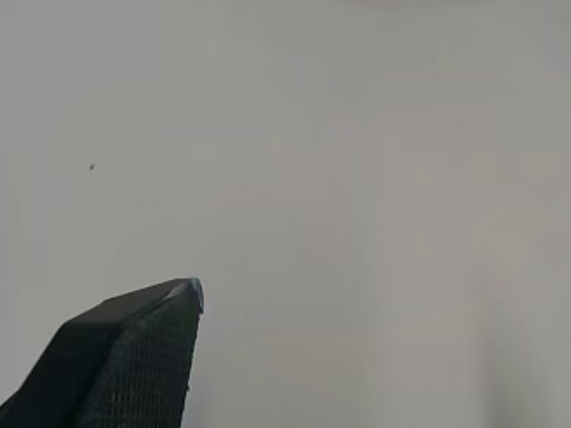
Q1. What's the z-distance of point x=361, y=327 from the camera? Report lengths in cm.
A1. about 19.1 cm

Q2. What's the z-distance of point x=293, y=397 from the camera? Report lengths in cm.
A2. about 17.5 cm

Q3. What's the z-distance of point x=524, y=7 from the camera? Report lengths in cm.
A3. about 32.5 cm

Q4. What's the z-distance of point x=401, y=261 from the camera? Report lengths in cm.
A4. about 20.7 cm

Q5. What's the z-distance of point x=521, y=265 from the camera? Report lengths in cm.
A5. about 20.4 cm

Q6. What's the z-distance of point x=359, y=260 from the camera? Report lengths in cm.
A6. about 20.9 cm

